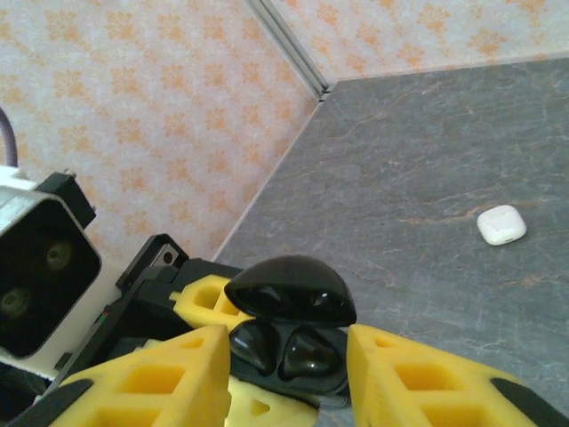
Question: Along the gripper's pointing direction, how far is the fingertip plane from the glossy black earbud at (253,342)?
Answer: Approximately 0.4 inches

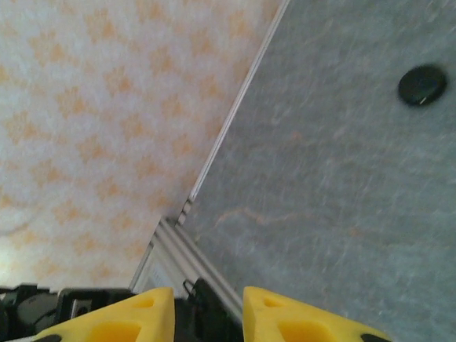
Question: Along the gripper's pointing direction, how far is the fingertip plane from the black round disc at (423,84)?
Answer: Approximately 11.8 inches

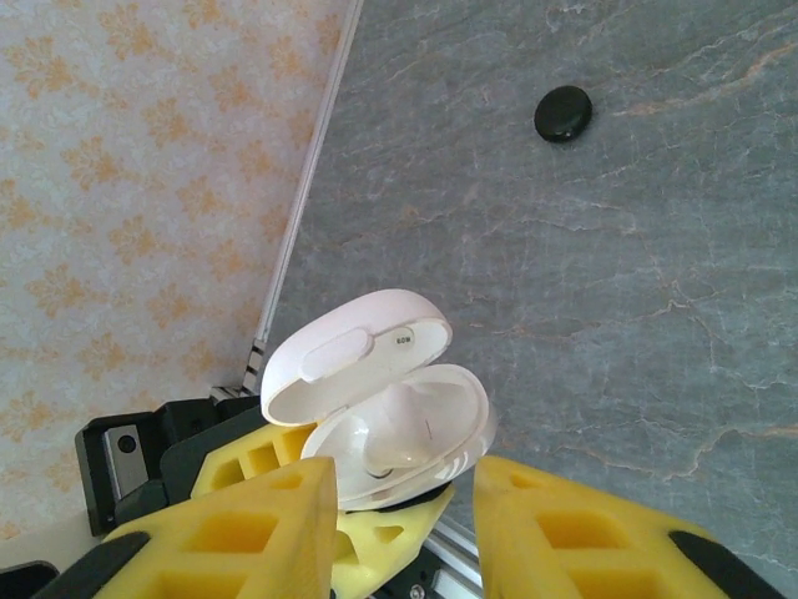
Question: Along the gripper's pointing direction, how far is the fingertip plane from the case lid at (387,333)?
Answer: Approximately 0.8 inches

